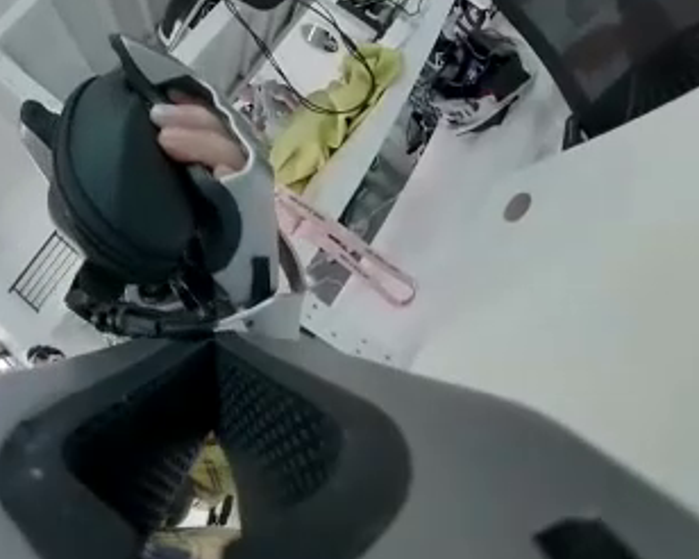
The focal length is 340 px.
| distant one of the surface at (434, 28), the surface at (105, 221) | surface at (434, 28) |
| the surface at (255, 196) z distance from camera (meters) | 0.138 |
| distance the surface at (230, 305) to the surface at (291, 71) (meters) | 3.976 |
| nearest to cam (the surface at (230, 305)|the surface at (398, 71)) | surface at (230, 305) |
| camera range to the surface at (291, 71) (meters) | 3.365 |
| the surface at (105, 221) to the surface at (434, 28) dist (meters) | 0.941 |
| viewer distance to the surface at (498, 19) (meters) | 1.436 |
